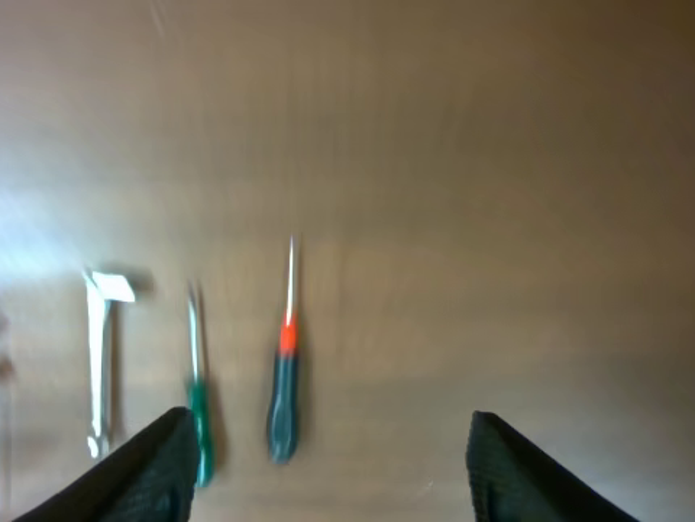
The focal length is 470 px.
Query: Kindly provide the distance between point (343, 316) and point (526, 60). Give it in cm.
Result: Roughly 21.6 cm.
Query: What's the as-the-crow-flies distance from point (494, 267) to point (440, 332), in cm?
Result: Roughly 5.7 cm.
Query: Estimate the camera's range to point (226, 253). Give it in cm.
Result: Roughly 32.4 cm.
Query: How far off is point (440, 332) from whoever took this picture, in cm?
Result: Roughly 32.2 cm.
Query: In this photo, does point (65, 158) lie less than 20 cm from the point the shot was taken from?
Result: No.
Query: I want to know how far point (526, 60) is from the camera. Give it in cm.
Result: Roughly 32.4 cm.
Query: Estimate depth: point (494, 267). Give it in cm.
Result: Roughly 32.2 cm.
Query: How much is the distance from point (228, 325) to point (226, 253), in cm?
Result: Roughly 5.0 cm.
